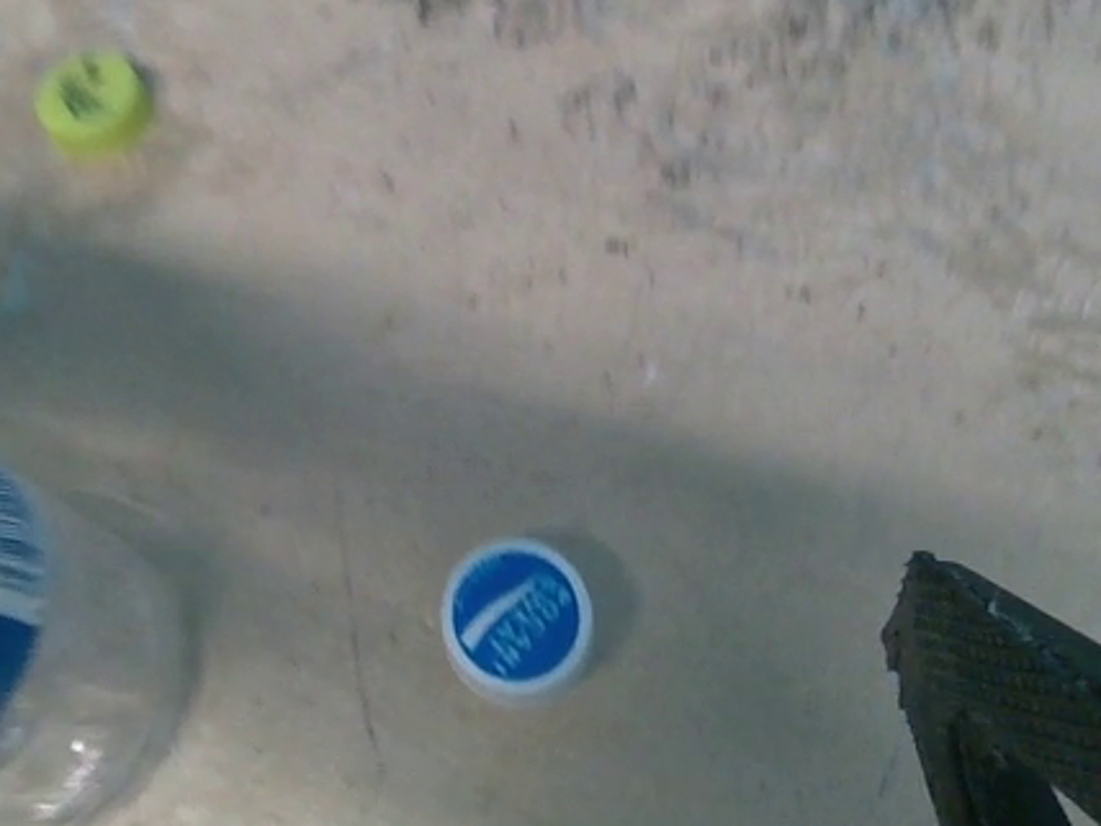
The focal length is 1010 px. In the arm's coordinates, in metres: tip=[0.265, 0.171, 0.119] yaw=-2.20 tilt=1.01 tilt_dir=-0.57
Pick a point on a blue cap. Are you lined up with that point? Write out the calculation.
Blue cap: pixel (518, 621)
Spot straight below the gripper: (501, 744)
Error right in the image: about 0.005 m
Error up in the image: about 0.021 m
Image right, in the arm's axes = (cos(yaw), sin(yaw)) = (cos(-2.20), sin(-2.20)) = (-0.589, -0.808)
Image up, in the arm's axes = (-sin(yaw), cos(yaw)) = (0.808, -0.589)
Move = error right * image right + error up * image up = 0.005 * (-0.589, -0.808) + 0.021 * (0.808, -0.589) = (0.014, -0.016) m
Target = tip + move = (0.265, 0.171) + (0.014, -0.016) = (0.279, 0.155) m
Distance to move = sqrt(0.014^2 + (-0.016)^2) = 0.021 m
Lined up (within 0.02 m)? 0.021 >= 0.02, so no
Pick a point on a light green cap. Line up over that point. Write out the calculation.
Light green cap: pixel (91, 99)
Spot straight below the gripper: (501, 744)
Error right in the image: about -0.105 m
Error up in the image: about 0.162 m
Image right, in the arm's axes = (cos(yaw), sin(yaw)) = (cos(-2.20), sin(-2.20)) = (-0.589, -0.808)
Image up, in the arm's axes = (-sin(yaw), cos(yaw)) = (0.808, -0.589)
Move = error right * image right + error up * image up = -0.105 * (-0.589, -0.808) + 0.162 * (0.808, -0.589) = (0.193, -0.011) m
Target = tip + move = (0.265, 0.171) + (0.193, -0.011) = (0.458, 0.160) m
Distance to move = sqrt(0.193^2 + (-0.011)^2) = 0.193 m
Lined up before moving (within 0.02 m)? 0.193 >= 0.02, so no
